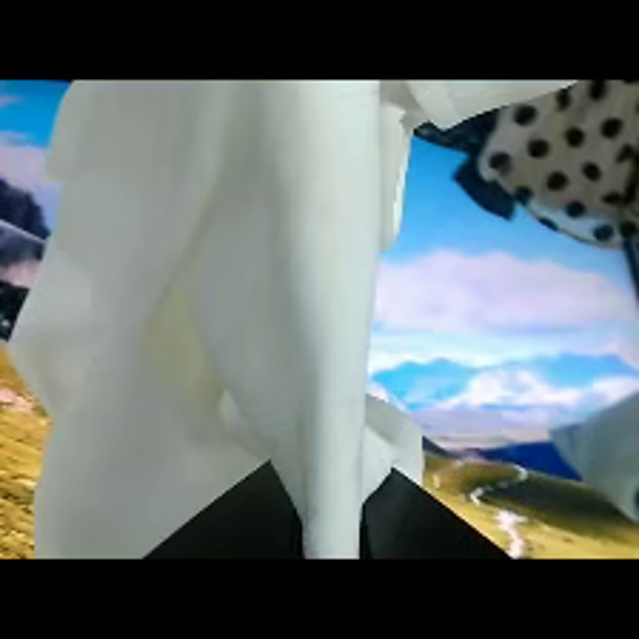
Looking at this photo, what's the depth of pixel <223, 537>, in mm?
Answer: 115 millimetres from the camera.
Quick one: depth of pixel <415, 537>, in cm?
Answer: It's 11.8 centimetres away.
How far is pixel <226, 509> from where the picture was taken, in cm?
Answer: Around 13.1 centimetres.
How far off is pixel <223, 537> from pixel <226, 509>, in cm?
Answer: Around 1.6 centimetres, point to point.
